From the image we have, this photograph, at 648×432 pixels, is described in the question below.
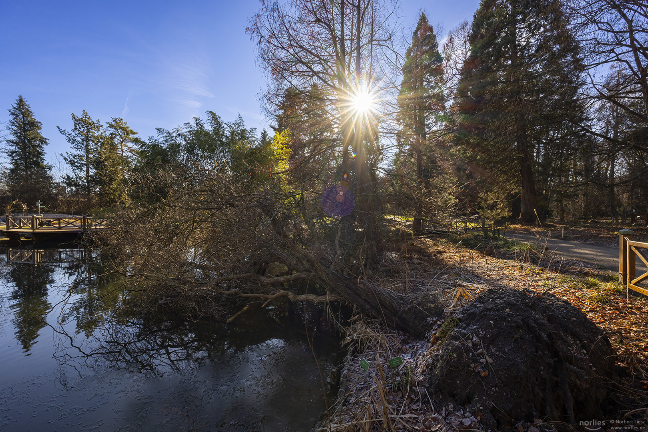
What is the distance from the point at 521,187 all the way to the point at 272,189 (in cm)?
1866

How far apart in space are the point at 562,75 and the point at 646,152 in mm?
5197

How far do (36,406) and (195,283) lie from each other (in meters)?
2.97

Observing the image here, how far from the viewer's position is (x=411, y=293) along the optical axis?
235 inches

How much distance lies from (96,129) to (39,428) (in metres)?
35.0

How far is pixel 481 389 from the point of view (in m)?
2.86

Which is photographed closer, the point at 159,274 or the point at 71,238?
the point at 159,274

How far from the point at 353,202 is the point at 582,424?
623cm

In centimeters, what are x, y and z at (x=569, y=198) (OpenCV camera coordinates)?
(1442, -102, 1736)

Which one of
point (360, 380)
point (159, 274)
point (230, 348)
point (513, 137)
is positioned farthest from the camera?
point (513, 137)

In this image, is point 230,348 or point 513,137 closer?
point 230,348

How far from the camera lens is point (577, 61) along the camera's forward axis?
1199 centimetres

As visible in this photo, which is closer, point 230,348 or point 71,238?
point 230,348

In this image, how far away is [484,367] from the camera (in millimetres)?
2947

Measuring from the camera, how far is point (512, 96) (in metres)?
15.1

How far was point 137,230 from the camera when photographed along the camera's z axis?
7238 millimetres

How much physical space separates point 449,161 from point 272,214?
981 centimetres

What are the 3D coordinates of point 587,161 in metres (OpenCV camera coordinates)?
(13.67, -2.83, 15.34)

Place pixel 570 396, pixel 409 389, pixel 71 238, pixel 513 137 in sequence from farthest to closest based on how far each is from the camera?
pixel 71 238 > pixel 513 137 > pixel 409 389 > pixel 570 396

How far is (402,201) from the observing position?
27.9ft

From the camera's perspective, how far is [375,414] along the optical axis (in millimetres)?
3217

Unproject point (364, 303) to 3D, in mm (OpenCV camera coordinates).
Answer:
(762, 1649, 5578)

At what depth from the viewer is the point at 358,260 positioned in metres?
8.35
